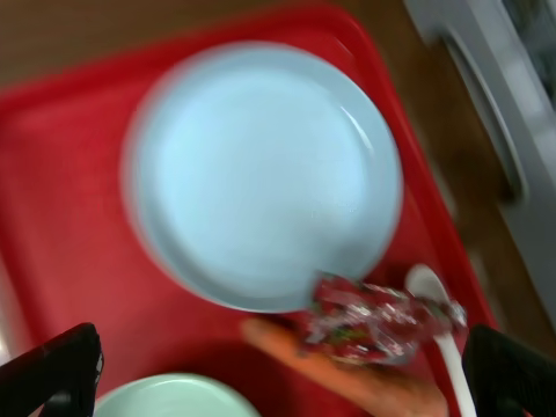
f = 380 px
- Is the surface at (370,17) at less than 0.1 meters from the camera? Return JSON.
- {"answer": false}
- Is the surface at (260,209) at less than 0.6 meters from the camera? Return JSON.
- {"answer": true}
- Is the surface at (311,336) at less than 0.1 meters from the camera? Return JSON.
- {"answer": false}
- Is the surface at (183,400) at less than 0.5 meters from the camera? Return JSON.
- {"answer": true}
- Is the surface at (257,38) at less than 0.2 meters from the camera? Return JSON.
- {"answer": false}
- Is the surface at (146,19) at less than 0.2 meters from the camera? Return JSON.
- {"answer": false}
